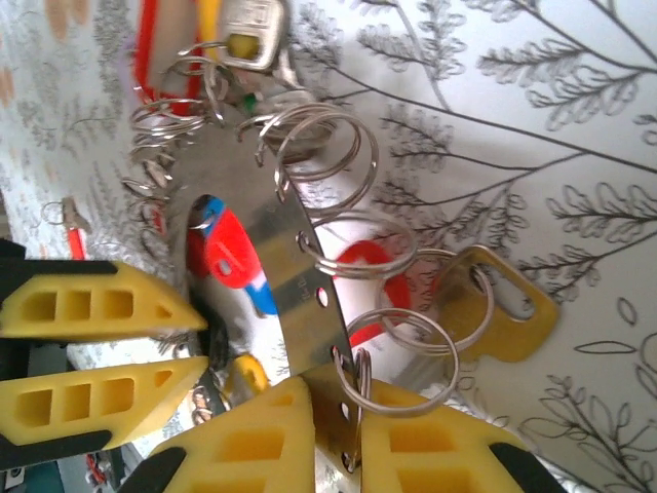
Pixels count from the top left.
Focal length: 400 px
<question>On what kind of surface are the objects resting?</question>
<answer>A white surface with a leafy print</answer>
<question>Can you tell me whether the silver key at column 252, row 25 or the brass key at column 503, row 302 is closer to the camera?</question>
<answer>the brass key</answer>
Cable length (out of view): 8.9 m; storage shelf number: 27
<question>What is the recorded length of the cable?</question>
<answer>The recorded length of the cable is 8.9 m.</answer>
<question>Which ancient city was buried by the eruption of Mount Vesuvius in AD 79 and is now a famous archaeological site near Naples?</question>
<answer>Pompeii</answer>
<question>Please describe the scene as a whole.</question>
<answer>A metal strip with a row of holes carries several metal rings, with keys and colourful key heads around it. Yellow gripper fingers with black parts reach in from the left and lower edges. The background is a pale surface printed with dark branches and leaves.</answer>
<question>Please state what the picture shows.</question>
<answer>The picture shows a close view of yellow gripper fingers near a perforated metal strip that holds metal rings and keys.</answer>
